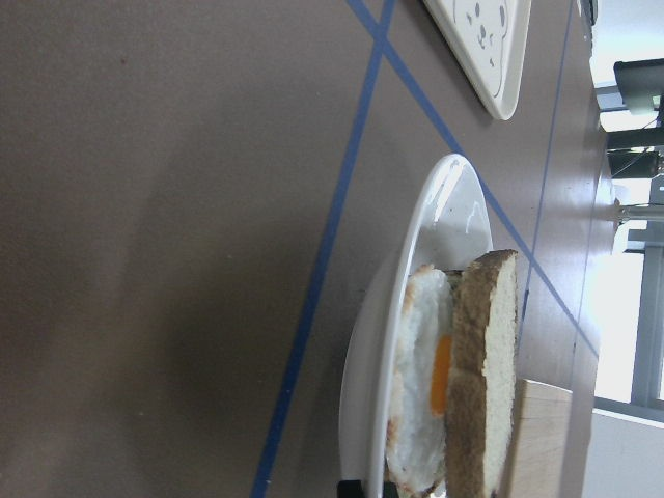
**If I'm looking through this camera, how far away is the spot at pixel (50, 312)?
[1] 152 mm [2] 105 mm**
[1]

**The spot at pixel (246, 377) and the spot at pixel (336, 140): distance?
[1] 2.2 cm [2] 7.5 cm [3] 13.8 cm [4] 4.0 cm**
[3]

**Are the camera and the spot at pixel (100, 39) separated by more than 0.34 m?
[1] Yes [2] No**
[2]

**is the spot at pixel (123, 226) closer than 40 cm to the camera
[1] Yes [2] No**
[1]

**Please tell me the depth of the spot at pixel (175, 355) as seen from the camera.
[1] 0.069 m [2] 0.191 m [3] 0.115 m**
[2]

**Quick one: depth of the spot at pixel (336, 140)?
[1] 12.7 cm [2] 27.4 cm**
[2]

